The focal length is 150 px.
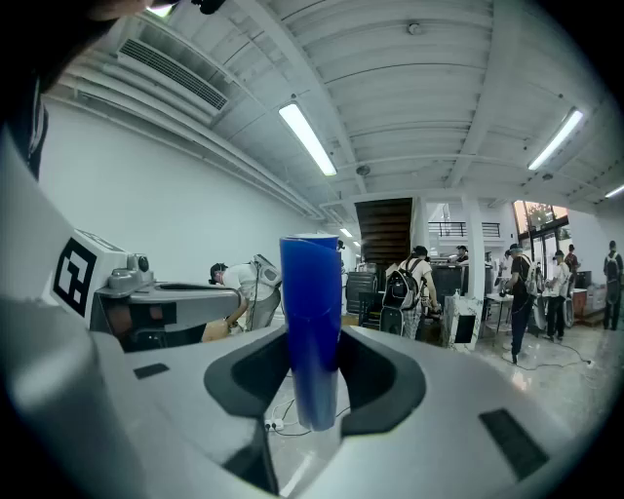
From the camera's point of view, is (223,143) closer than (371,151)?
Yes

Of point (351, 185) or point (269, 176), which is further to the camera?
point (351, 185)

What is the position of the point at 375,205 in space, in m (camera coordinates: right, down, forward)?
(1.449, -1.089, 3.193)

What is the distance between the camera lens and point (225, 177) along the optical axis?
81.55 inches

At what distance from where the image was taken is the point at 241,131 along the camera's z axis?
1597 mm

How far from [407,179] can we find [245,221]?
306.8 centimetres

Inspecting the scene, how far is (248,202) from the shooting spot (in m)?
2.48

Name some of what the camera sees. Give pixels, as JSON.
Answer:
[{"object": "bottle", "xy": [313, 291]}]

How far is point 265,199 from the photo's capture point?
111.37 inches

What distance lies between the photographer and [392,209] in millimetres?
3111

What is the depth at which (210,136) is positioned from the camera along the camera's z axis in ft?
4.21

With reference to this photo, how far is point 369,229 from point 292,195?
221.9 cm

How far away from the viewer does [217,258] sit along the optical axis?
203.1 centimetres

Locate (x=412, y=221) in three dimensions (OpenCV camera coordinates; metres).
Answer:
(2.488, -0.757, 3.246)

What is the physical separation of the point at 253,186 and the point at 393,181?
8.736ft

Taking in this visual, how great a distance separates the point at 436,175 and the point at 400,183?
70.2cm

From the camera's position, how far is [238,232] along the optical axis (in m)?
2.34
